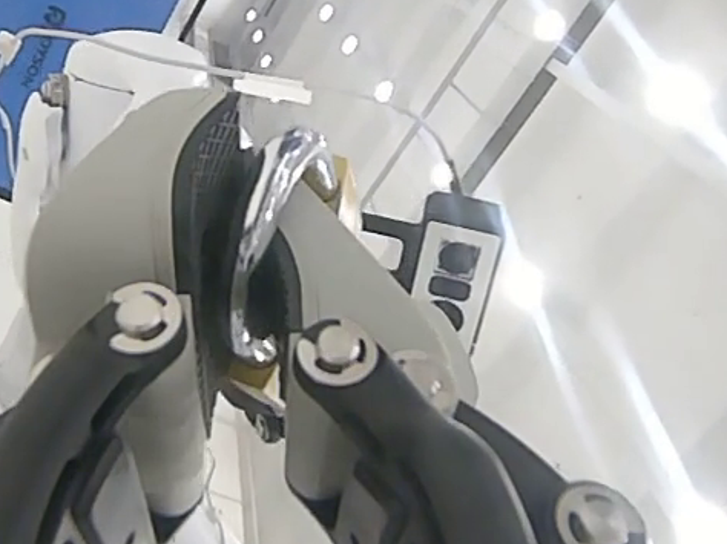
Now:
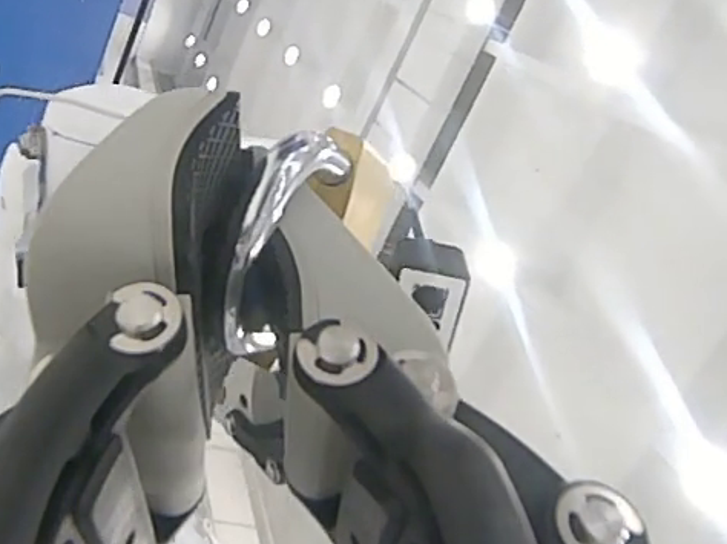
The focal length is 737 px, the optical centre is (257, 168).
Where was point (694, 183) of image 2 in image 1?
out of view
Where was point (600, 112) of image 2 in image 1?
[656, 150]
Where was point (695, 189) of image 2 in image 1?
out of view
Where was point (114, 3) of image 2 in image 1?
out of view
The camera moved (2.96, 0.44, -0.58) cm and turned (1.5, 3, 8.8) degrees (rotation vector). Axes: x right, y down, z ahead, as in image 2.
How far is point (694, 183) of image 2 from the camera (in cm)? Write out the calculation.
In image 1: out of view, so can't triangulate
Estimated depth ≈ 767.4 cm
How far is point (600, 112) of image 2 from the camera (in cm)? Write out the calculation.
In image 1: (656, 150)
Lens distortion: small
Without the rotation = (656, 150) rotated by (-1.5, -3, -8.8) degrees = (601, 113)
Disparity in x = 601 − 600 = 1 px, too small to triangulate
Estimated depth ≈ 850.5 cm
